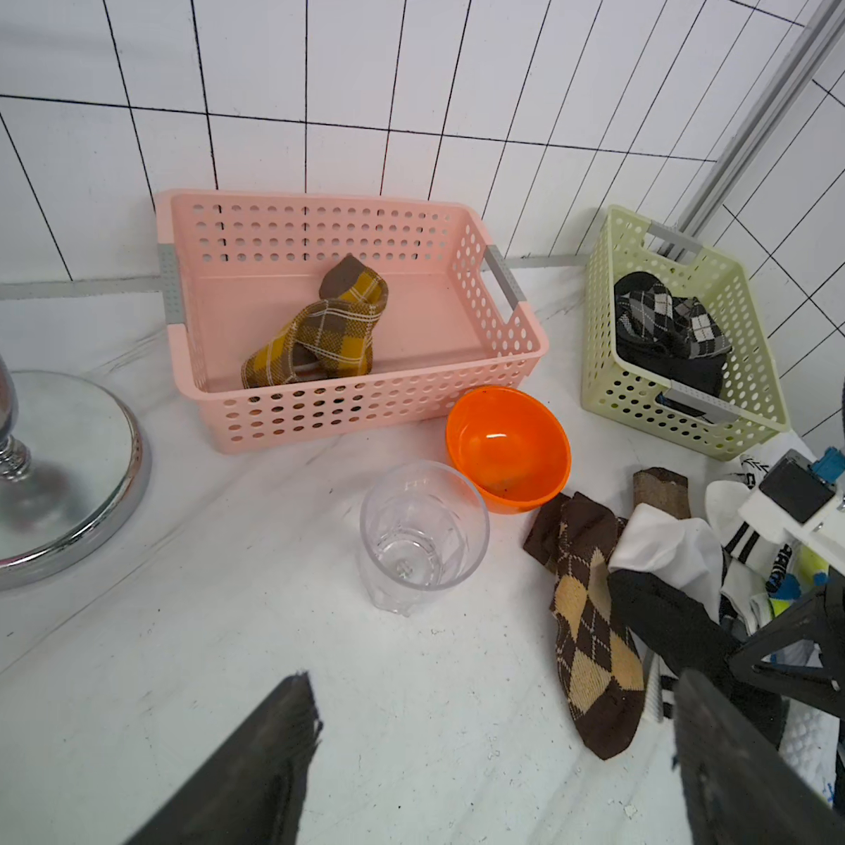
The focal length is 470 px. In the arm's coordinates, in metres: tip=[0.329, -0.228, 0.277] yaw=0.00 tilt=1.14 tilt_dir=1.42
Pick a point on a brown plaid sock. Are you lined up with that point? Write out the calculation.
Brown plaid sock: at (601, 679)
Where the gripper would land if it went straight down: (341, 770)
Offset right in the picture ≈ 0.182 m
Offset up in the picture ≈ 0.056 m
Picture right, in the arm's axes = (cos(yaw), sin(yaw)) = (cos(0.00), sin(0.00)) = (1.000, 0.000)
Picture up, in the arm's axes = (-sin(yaw), cos(yaw)) = (0.000, 1.000)
Move = offset right × picture right + offset up × picture up = 0.182 × (1.000, 0.000) + 0.056 × (0.000, 1.000) = (0.182, 0.056) m
Goal = tip + move = (0.329, -0.228) + (0.182, 0.056) = (0.511, -0.172) m
Length of the move = √(0.182² + 0.056²) = 0.190 m
Lined up (within 0.02 m)? 0.190 ≥ 0.02, so no
